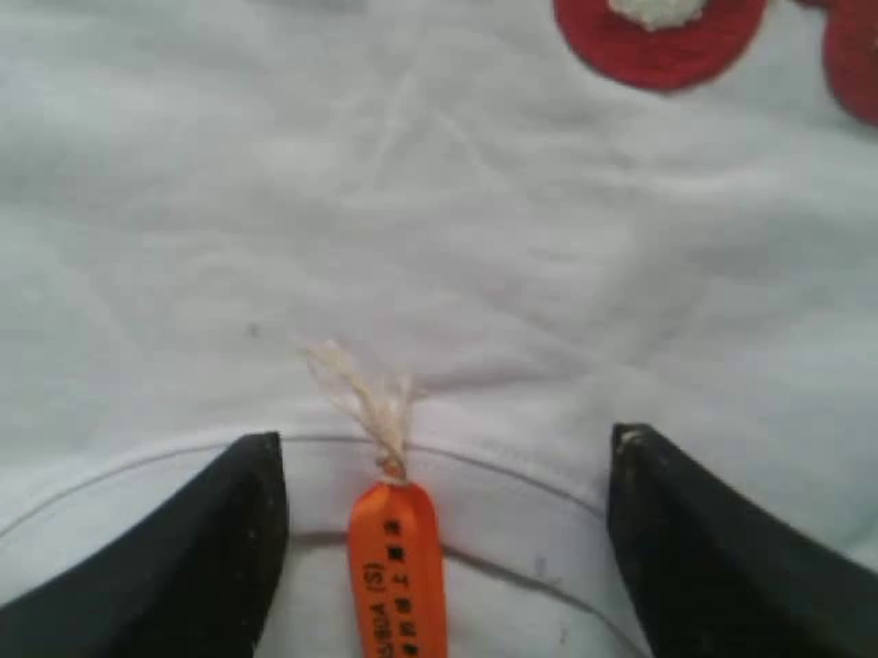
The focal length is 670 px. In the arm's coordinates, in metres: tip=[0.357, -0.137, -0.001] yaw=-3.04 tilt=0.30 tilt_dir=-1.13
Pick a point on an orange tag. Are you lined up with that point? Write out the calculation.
Orange tag: pixel (394, 562)
Where the gripper would land: (453, 450)
Offset right in the image ≈ -0.010 m
Offset up in the image ≈ -0.017 m
Image right, in the arm's axes = (cos(yaw), sin(yaw)) = (cos(-3.04), sin(-3.04)) = (-0.995, -0.101)
Image up, in the arm's axes = (-sin(yaw), cos(yaw)) = (0.101, -0.995)
Move = offset right × image right + offset up × image up = -0.010 × (-0.995, -0.101) + (-0.017) × (0.101, -0.995) = (0.008, 0.018) m
New position = tip + move = (0.357, -0.137) + (0.008, 0.018) = (0.365, -0.119) m
Distance to move = √(0.008² + 0.018²) = 0.01970 m
Lined up (within 0.02 m)? 0.01970 < 0.02, so yes
